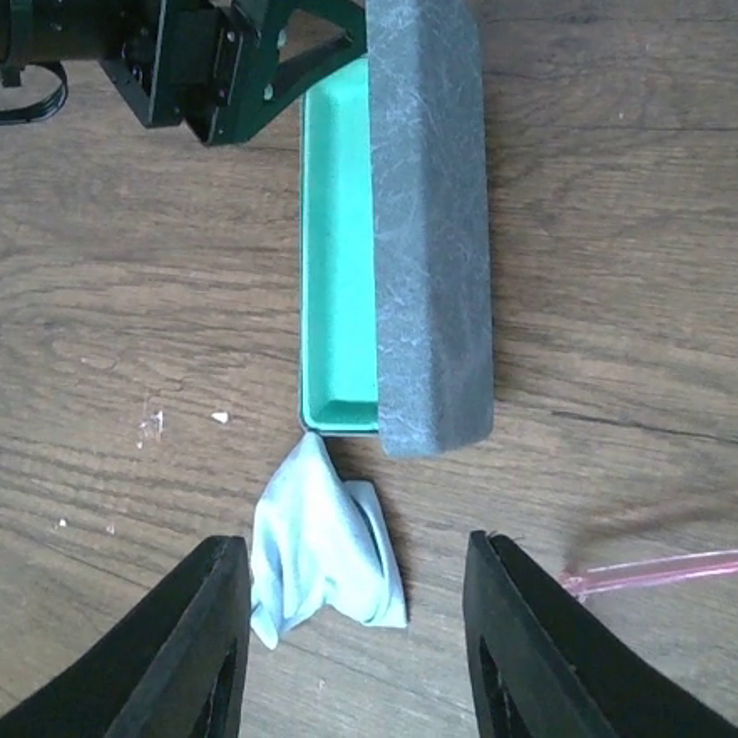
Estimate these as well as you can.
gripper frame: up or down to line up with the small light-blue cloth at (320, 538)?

Down.

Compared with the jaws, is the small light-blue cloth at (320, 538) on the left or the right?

left

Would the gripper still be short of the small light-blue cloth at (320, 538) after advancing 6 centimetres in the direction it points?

Yes.

